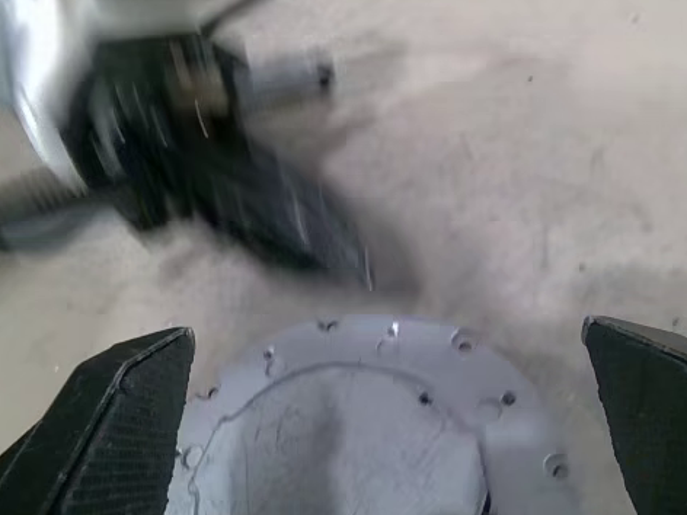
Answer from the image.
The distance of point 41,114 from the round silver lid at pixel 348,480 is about 133 millimetres.
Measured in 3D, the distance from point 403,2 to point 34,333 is 233 millimetres.
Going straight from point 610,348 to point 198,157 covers 122 millimetres.
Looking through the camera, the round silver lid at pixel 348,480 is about 113 millimetres away.
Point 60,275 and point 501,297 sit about 173 millimetres from each other.
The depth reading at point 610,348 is 90 millimetres.
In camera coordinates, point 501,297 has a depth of 172 millimetres.
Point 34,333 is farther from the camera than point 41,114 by 51 millimetres.
